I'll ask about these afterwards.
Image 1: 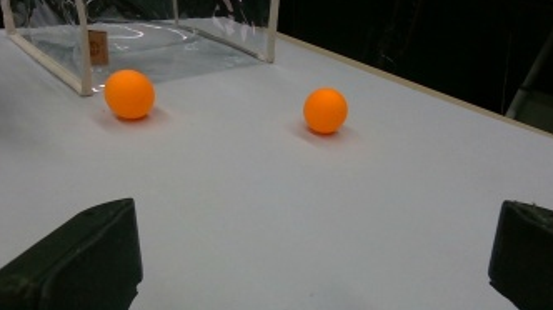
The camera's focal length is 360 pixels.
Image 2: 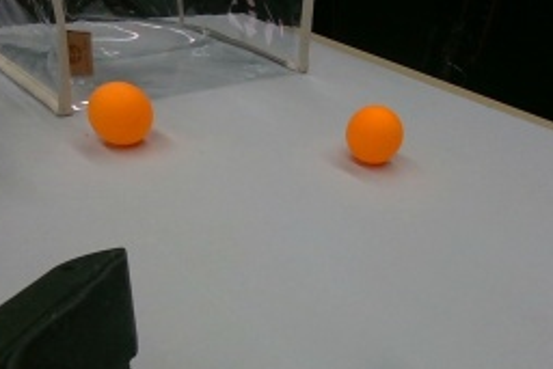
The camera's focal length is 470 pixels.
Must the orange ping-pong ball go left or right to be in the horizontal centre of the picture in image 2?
right
